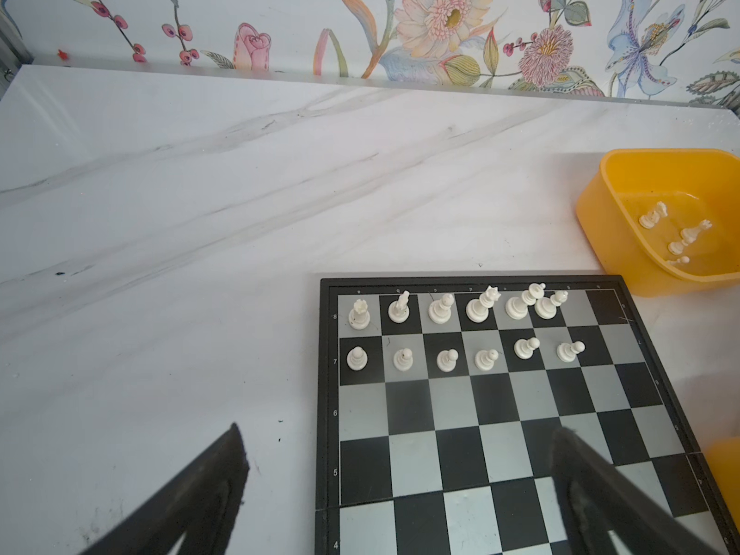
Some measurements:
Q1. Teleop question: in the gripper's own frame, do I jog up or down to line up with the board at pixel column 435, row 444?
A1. down

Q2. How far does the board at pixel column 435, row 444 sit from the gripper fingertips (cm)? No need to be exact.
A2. about 16 centimeters

